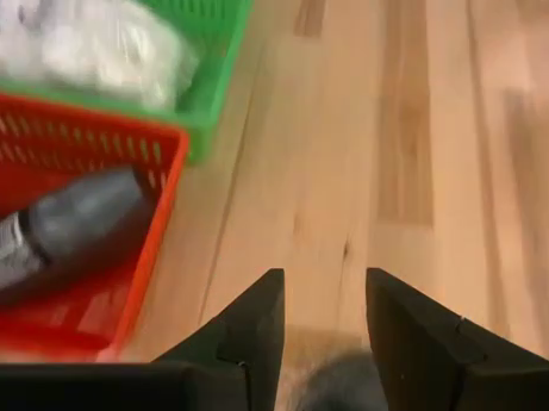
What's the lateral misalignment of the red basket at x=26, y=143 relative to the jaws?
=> left: 16.0 centimeters
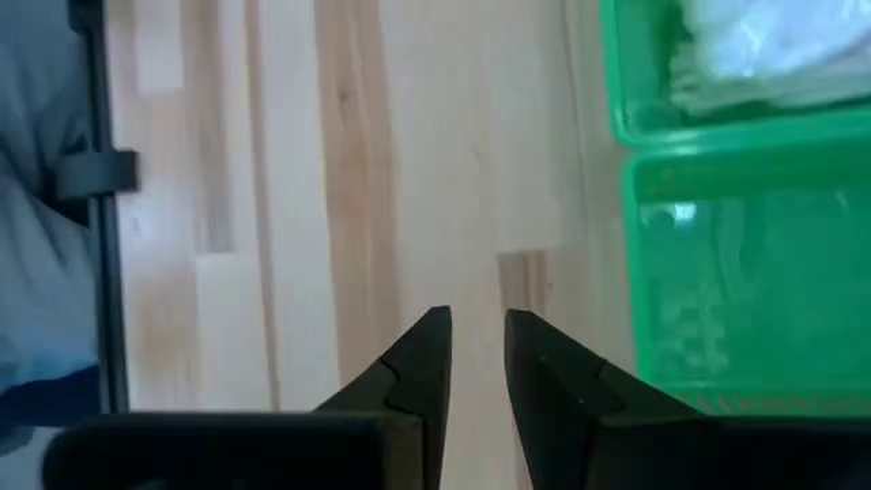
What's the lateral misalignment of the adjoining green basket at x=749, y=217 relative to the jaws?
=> right: 12.9 centimeters
